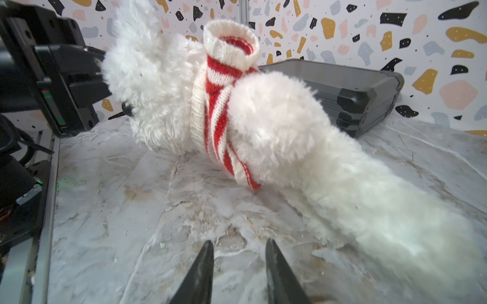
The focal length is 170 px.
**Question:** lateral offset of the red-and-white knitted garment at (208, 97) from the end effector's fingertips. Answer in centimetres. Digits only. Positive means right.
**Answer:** -2.3

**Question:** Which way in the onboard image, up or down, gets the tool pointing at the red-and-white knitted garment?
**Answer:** up

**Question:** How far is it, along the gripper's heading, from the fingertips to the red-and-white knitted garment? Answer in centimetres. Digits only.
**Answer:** 7.9

